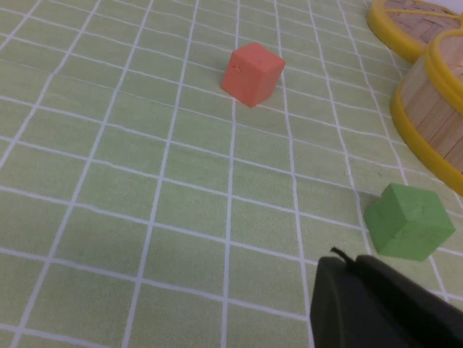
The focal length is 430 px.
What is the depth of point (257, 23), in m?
0.49
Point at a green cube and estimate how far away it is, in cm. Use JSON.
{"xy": [408, 222], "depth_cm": 26.6}
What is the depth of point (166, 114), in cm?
33.5
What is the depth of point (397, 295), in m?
0.10
